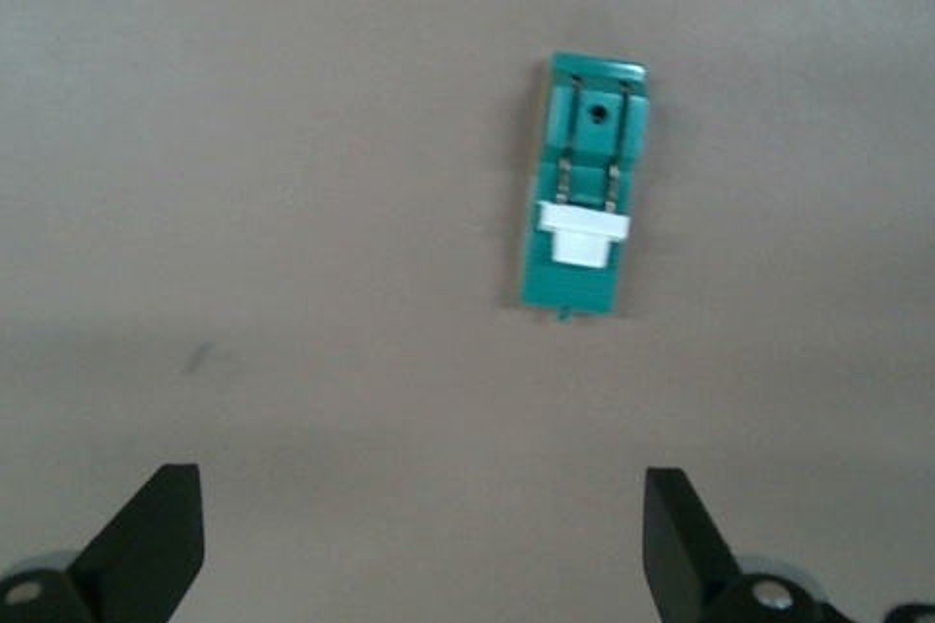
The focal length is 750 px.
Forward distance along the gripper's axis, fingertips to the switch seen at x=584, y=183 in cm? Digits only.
17.8
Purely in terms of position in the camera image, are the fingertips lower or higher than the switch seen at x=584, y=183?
lower
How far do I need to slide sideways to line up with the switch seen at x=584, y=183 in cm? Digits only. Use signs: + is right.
6.1
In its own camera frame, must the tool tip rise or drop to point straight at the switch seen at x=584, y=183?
up
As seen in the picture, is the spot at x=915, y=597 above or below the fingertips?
below
